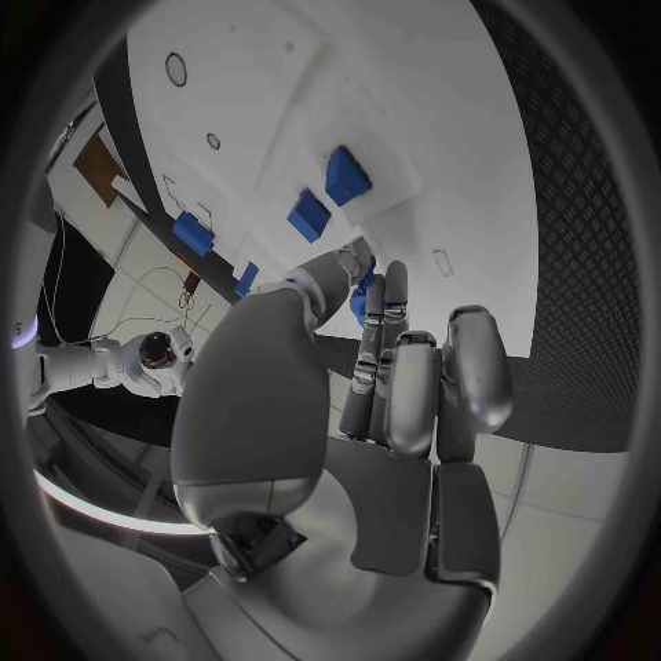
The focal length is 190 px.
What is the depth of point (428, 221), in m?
0.092
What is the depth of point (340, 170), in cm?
7.3
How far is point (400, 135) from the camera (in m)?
0.062
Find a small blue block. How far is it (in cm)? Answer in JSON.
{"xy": [344, 179], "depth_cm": 7.4}
